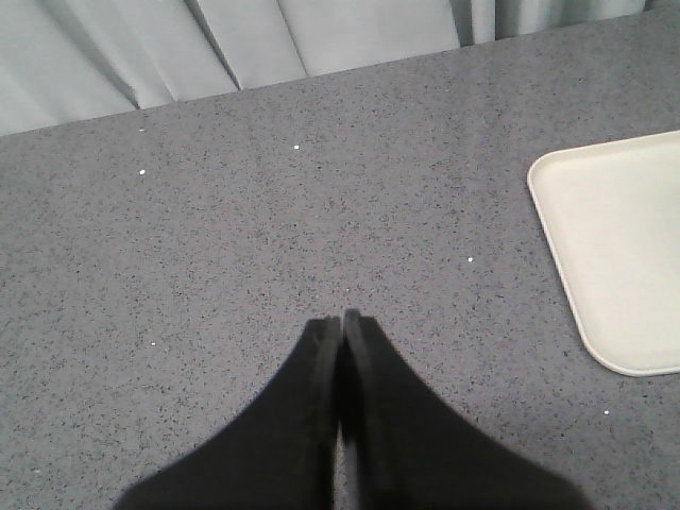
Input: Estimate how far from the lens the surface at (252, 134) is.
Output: 0.616 m from the camera.
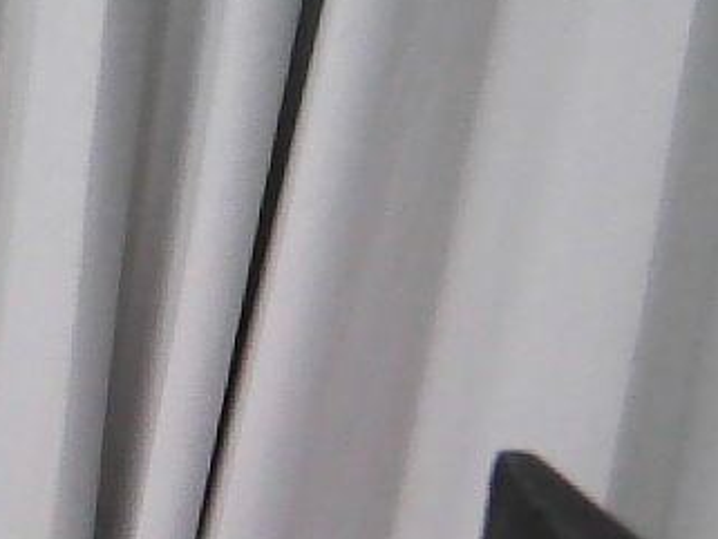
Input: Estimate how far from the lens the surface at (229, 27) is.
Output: 0.609 m from the camera.
